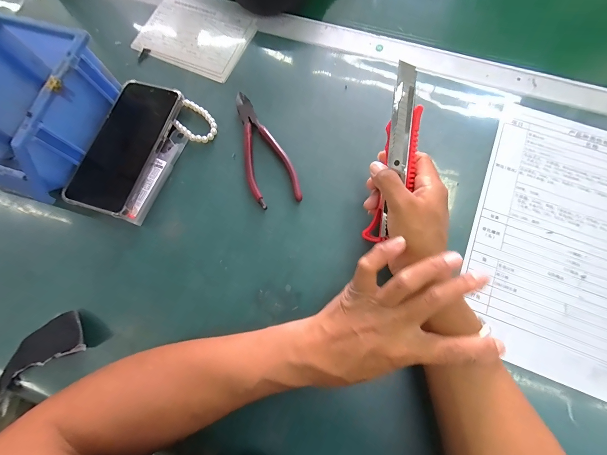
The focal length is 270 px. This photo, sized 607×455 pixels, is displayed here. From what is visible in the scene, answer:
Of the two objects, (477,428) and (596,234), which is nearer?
(477,428)

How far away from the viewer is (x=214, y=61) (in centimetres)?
35.7

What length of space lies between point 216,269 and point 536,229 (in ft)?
1.161

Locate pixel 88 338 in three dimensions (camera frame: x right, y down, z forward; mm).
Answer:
(-221, 115, 275)

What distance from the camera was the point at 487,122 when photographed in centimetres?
32.9

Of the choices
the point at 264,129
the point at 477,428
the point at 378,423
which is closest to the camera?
the point at 477,428

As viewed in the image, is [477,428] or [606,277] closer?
[477,428]

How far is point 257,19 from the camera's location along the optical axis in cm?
38.1

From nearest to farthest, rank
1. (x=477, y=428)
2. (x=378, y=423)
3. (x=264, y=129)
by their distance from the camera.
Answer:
(x=477, y=428)
(x=378, y=423)
(x=264, y=129)

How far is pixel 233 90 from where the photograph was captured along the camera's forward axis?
0.344m

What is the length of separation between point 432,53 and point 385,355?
375 millimetres

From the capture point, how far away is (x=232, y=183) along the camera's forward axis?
31.8cm

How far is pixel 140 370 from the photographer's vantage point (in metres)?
0.214

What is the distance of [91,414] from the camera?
0.193 meters

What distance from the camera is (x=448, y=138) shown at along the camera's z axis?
1.066 ft

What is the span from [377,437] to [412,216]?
0.719ft

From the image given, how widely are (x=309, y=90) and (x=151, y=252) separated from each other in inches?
10.89

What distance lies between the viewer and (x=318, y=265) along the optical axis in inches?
11.30

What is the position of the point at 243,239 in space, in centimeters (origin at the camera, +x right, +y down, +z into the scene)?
(-6.7, 1.4, 29.9)

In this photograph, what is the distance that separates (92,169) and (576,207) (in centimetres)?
55.8

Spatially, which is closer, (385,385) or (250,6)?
(385,385)

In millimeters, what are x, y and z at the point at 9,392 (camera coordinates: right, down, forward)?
(-290, 163, 264)

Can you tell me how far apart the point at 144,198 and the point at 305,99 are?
0.755 ft
